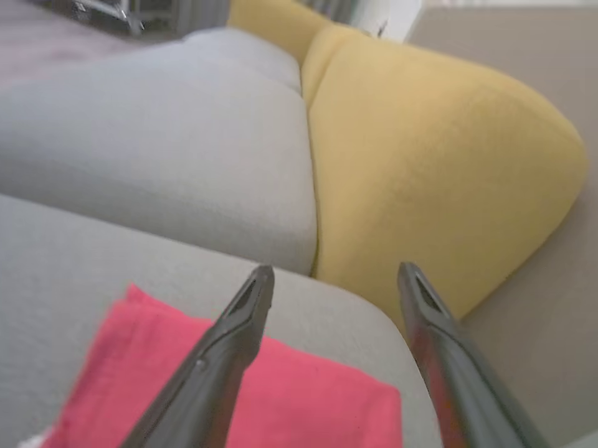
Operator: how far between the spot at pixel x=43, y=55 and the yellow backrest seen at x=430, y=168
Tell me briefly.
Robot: I get 1850 mm.
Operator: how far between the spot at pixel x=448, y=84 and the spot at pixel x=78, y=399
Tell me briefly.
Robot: I get 492 mm.
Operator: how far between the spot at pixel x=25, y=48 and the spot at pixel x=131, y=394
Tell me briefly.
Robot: I get 1948 mm.
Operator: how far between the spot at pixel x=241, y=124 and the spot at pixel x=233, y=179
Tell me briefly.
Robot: I get 247 mm.
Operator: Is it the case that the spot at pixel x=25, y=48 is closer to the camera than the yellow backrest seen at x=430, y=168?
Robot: nope
